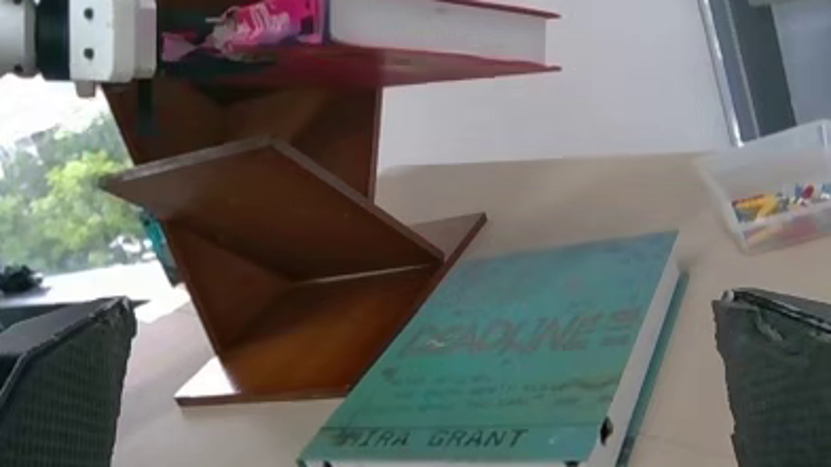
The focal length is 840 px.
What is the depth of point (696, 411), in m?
0.411
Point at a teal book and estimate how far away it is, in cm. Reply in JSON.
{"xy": [502, 406], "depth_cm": 41.7}
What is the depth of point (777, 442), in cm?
8.8
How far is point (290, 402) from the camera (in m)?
0.583
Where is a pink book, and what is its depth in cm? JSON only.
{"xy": [324, 32], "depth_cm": 40.5}
